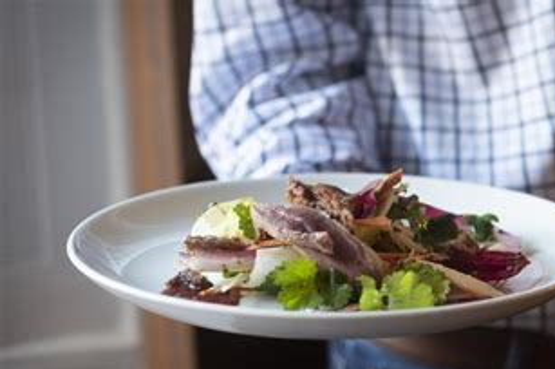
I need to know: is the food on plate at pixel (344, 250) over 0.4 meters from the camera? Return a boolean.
True
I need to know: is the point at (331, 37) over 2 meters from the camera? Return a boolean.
False
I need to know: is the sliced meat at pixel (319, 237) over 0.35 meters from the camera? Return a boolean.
True
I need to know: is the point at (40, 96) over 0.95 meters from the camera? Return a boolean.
True
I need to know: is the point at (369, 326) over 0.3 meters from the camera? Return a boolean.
True
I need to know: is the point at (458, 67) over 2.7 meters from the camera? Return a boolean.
False
